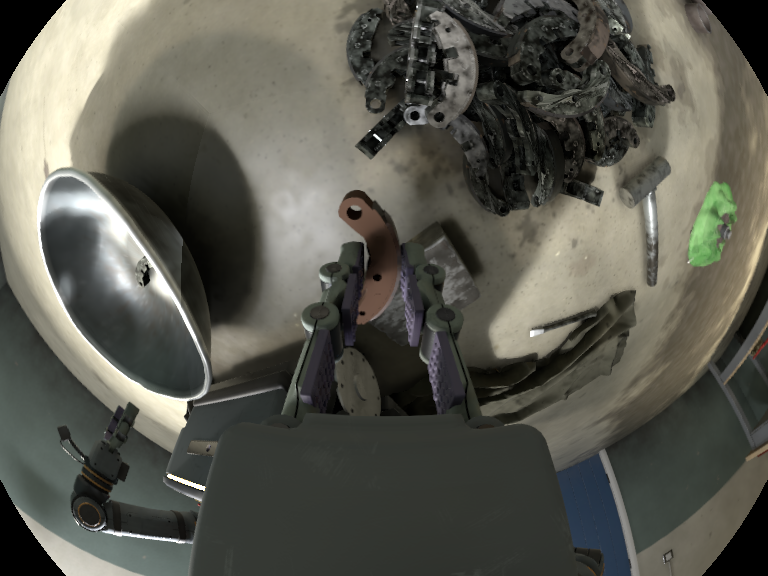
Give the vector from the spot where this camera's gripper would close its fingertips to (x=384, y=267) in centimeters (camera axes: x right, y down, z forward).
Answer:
(0.1, -0.5, 0.5)

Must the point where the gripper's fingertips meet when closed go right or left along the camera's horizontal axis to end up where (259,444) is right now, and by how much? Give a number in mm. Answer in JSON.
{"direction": "left", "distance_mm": 24}

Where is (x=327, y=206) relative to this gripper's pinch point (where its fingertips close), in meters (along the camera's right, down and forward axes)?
(-0.055, -0.074, 0.105)

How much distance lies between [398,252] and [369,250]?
17 millimetres

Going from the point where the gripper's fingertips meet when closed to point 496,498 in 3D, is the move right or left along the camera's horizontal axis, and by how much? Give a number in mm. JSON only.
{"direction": "right", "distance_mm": 22}

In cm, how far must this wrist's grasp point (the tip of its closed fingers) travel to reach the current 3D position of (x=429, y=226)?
13.7

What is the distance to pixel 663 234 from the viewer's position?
0.244 metres

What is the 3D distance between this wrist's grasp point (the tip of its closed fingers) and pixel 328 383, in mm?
68

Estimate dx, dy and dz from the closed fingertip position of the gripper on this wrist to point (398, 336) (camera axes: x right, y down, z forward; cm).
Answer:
(1.8, 6.3, 15.3)

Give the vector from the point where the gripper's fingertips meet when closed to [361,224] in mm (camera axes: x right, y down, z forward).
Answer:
(-11, -26, -11)

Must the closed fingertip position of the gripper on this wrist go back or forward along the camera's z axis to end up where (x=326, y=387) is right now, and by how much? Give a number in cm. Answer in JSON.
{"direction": "back", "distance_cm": 5.4}

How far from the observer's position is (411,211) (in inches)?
9.82

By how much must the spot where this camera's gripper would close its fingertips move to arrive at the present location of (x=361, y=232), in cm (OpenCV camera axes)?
(-1.1, -2.2, -0.8)

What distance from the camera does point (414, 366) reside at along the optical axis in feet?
1.278

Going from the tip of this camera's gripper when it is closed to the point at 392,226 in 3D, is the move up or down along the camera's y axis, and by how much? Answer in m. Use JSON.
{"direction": "up", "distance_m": 0.025}

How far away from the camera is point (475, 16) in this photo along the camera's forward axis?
0.329 feet

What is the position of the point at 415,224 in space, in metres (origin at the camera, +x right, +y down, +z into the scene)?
(0.032, -0.065, 0.257)

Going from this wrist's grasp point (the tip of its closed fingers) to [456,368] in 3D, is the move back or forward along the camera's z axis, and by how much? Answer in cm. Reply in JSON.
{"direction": "back", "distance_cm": 6.3}

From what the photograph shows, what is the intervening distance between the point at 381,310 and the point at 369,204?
68 mm

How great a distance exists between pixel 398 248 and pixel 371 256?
0.015 m
